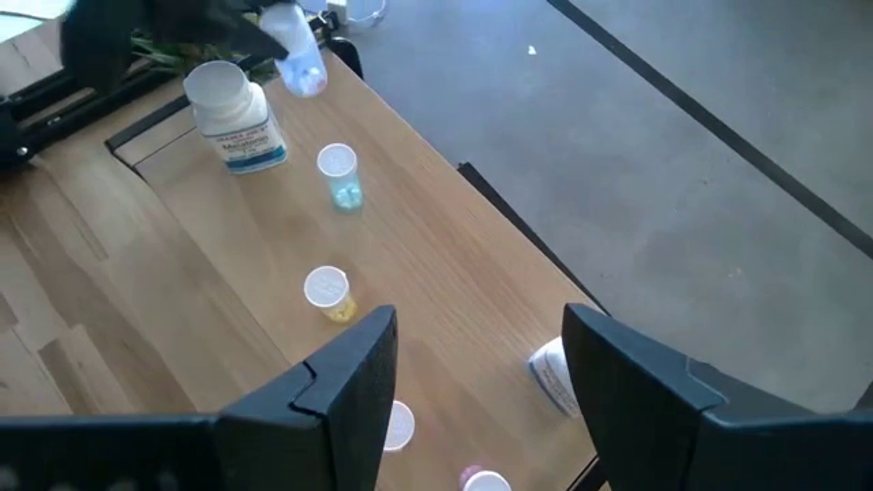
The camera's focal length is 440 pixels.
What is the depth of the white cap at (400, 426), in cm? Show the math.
Real span ≈ 2.4 cm
Endpoints: (396, 450), (405, 405)
Apparent span = √((405 - 396)² + (450 - 405)²) = 46 px
Distance = focal length × real span / apparent span = 440 × 2.4 / 46 = 23.0 cm
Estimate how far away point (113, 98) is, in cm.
53.8
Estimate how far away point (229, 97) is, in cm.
29.0
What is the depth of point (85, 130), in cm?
53.3
